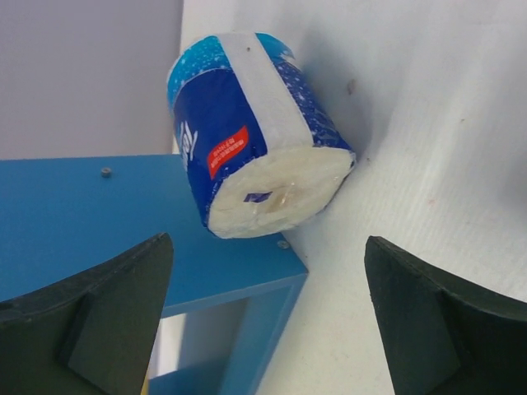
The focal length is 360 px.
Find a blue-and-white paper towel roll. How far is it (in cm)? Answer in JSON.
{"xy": [269, 158], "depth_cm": 19.6}
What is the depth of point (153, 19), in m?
0.511
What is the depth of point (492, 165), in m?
0.170
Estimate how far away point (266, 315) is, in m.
0.358
